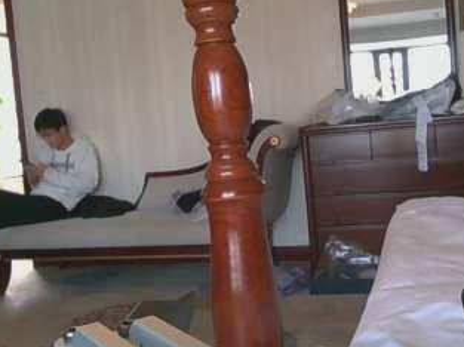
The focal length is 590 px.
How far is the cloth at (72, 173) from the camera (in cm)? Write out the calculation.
True span ≈ 34.5 cm
Opposite edges: (45, 173), (98, 173)
Span in pixels = 98 − 45 = 53 px
Distance from the camera = focal length × true span / span in pixels = 590 × 34.5 / 53 = 384.1 cm
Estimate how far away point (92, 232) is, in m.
3.436
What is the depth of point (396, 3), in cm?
364.9
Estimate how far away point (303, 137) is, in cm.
338.8
